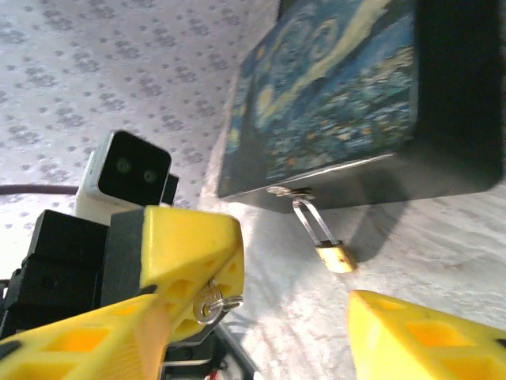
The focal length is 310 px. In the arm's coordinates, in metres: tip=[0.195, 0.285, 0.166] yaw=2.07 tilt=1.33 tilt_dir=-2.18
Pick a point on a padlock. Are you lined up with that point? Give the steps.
Padlock: at (334, 255)
Going straight down, the gripper lands at: (402, 325)
Error right in the picture: about -0.092 m
Error up in the picture: about 0.076 m
Picture right, in the arm's axes = (cos(yaw), sin(yaw)) = (cos(2.07), sin(2.07)) = (-0.479, 0.878)
Picture up, in the arm's axes = (-sin(yaw), cos(yaw)) = (-0.878, -0.479)
Move = error right * picture right + error up * picture up = -0.092 * (-0.479, 0.878) + 0.076 * (-0.878, -0.479) = (-0.023, -0.117) m
New position = tip + move = (0.195, 0.285) + (-0.023, -0.117) = (0.172, 0.168) m
Length of the move = sqrt((-0.023)^2 + (-0.117)^2) = 0.119 m
Lined up (within 0.02 m)? 0.119 >= 0.02, so no
